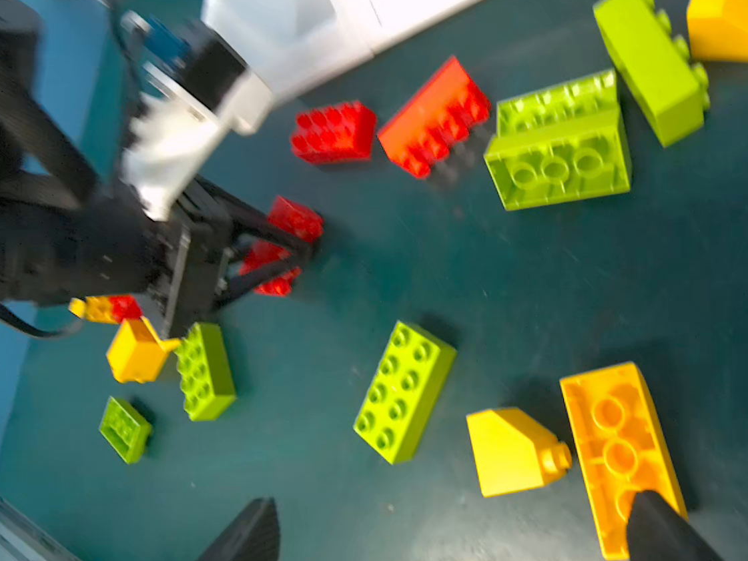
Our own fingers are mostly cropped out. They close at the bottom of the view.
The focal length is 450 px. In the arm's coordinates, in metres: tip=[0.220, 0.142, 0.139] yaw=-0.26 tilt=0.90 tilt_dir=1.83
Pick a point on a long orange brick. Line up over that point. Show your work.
Long orange brick: pixel (613, 443)
Going straight down, the gripper lands at: (587, 483)
Offset right in the picture ≈ 0.010 m
Offset up in the picture ≈ 0.015 m
Picture right, in the arm's axes = (cos(yaw), sin(yaw)) = (cos(-0.26), sin(-0.26)) = (0.966, -0.257)
Picture up, in the arm's axes = (-sin(yaw), cos(yaw)) = (0.257, 0.966)
Move = offset right × picture right + offset up × picture up = 0.010 × (0.966, -0.257) + 0.015 × (0.257, 0.966) = (0.014, 0.012) m
Target = tip + move = (0.220, 0.142) + (0.014, 0.012) = (0.234, 0.154) m
Length of the move = √(0.014² + 0.012²) = 0.018 m
Lined up to begin with (within 0.02 m)? 0.018 < 0.02, so yes
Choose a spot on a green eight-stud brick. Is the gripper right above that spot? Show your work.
Green eight-stud brick: pixel (403, 391)
Going straight down, the gripper lands at: (587, 483)
Offset right in the picture ≈ -0.096 m
Offset up in the picture ≈ 0.037 m
Picture right, in the arm's axes = (cos(yaw), sin(yaw)) = (cos(-0.26), sin(-0.26)) = (0.966, -0.257)
Picture up, in the arm's axes = (-sin(yaw), cos(yaw)) = (0.257, 0.966)
Move = offset right × picture right + offset up × picture up = -0.096 × (0.966, -0.257) + 0.037 × (0.257, 0.966) = (-0.083, 0.060) m
Target = tip + move = (0.220, 0.142) + (-0.083, 0.060) = (0.137, 0.202) m
Length of the move = √((-0.083)² + 0.060²) = 0.102 m
Lined up (within 0.02 m)? 0.102 ≥ 0.02, so no
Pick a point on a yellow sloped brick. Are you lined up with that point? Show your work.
Yellow sloped brick: pixel (514, 453)
Going straight down, the gripper lands at: (587, 483)
Offset right in the picture ≈ -0.028 m
Offset up in the picture ≈ 0.010 m
Picture right, in the arm's axes = (cos(yaw), sin(yaw)) = (cos(-0.26), sin(-0.26)) = (0.966, -0.257)
Picture up, in the arm's axes = (-sin(yaw), cos(yaw)) = (0.257, 0.966)
Move = offset right × picture right + offset up × picture up = -0.028 × (0.966, -0.257) + 0.010 × (0.257, 0.966) = (-0.024, 0.017) m
Target = tip + move = (0.220, 0.142) + (-0.024, 0.017) = (0.196, 0.159) m
Length of the move = √((-0.024)² + 0.017²) = 0.029 m
Lined up (within 0.02 m)? 0.029 ≥ 0.02, so no
